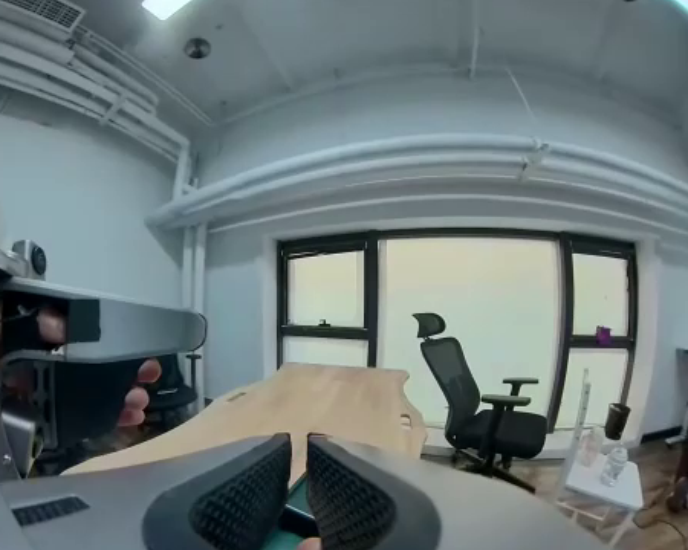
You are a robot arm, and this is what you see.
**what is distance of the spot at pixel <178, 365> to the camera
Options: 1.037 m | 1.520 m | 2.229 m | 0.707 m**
1.520 m

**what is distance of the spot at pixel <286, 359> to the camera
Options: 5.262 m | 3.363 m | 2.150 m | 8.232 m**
2.150 m

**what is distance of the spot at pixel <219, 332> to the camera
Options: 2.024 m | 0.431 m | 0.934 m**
2.024 m

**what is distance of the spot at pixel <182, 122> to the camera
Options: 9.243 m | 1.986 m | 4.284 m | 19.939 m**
1.986 m

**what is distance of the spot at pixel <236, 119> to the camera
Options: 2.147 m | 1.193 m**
2.147 m

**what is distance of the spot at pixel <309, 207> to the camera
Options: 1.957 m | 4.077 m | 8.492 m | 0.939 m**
1.957 m

